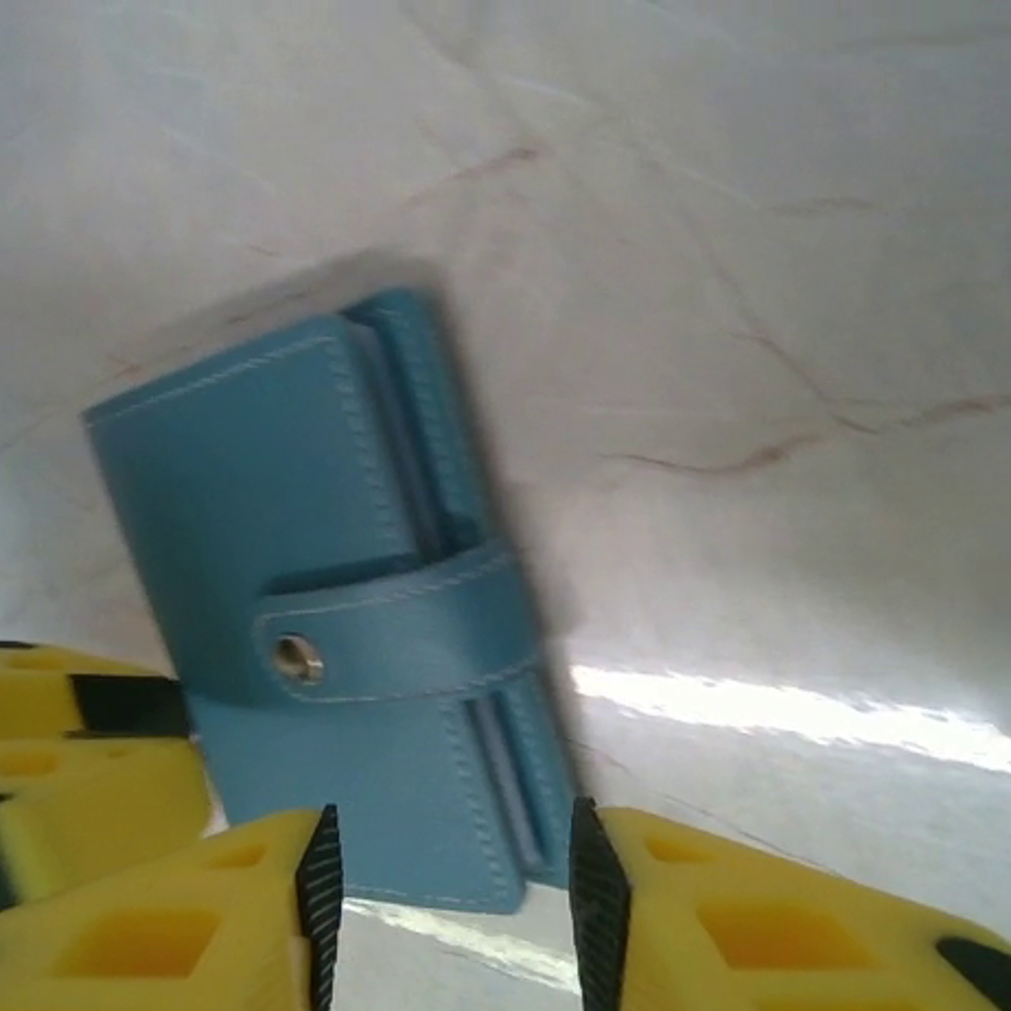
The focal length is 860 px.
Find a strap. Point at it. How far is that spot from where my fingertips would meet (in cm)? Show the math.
Where the fingertips would meet: pixel (454, 852), depth ≈ 9.3 cm
Strap: pixel (434, 633), depth ≈ 13.4 cm
Ahead = object depth - fingertip depth = 13.4 - 9.3 = 4.1 cm
Right of the fingertips ≈ -0.2 cm
Down from the fingertips ≈ -1.9 cm
Distance = √(ahead² + right² + down²) = √(4.1² + (-0.2)² + (-1.9)²) = 4.5 cm
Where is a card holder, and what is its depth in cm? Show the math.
Location: (331, 578)
Edge pixels: (249, 345), (448, 906)
Apparent span = √((448 - 249)² + (906 - 345)²) = 595 px
True span ≈ 10.3 cm
Depth = focal length · true span / apparent span = 860 · 10.3 / 595 = 14.9 cm
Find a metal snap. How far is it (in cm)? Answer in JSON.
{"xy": [298, 657], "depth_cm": 14.9}
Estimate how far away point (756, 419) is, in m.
0.11
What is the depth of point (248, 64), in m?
0.14
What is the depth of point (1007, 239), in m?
0.10
